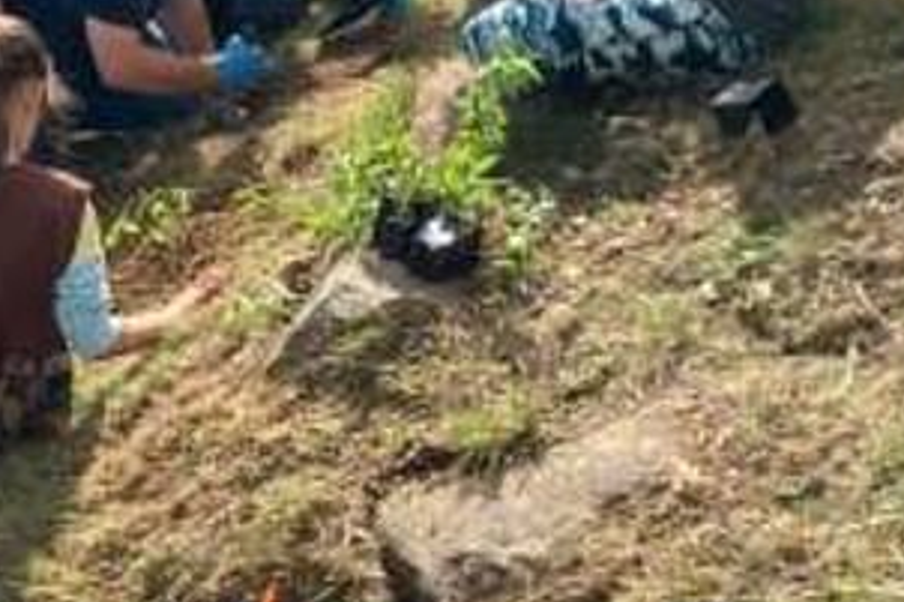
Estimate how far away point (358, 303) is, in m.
4.832
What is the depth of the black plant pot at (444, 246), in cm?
482.0
